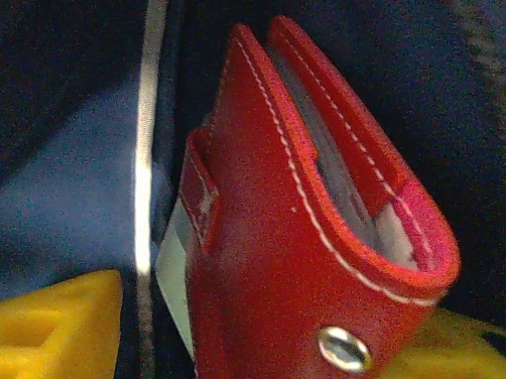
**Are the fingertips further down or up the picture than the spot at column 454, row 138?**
down

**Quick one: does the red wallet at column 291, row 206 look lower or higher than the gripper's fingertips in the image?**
higher

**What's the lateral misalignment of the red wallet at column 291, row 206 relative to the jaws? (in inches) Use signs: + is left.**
-0.5

